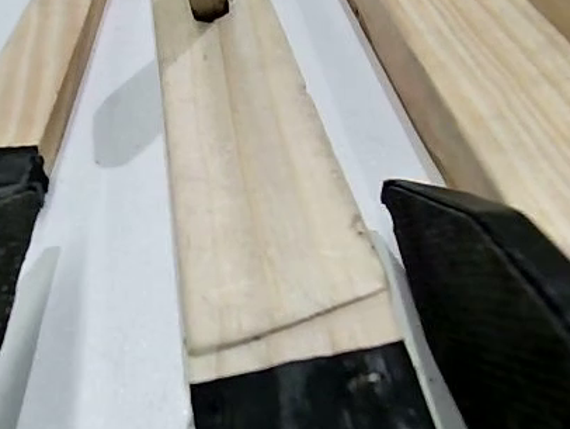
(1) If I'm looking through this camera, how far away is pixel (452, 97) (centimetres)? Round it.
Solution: Its depth is about 11 cm.
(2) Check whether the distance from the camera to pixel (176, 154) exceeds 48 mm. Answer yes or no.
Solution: Yes
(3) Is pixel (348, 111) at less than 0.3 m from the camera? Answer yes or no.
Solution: Yes
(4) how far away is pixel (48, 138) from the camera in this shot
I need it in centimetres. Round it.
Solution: Somewhere near 11 cm.
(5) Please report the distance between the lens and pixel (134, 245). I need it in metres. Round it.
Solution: About 0.11 m.
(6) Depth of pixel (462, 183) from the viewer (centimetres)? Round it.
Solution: Maybe 11 cm.
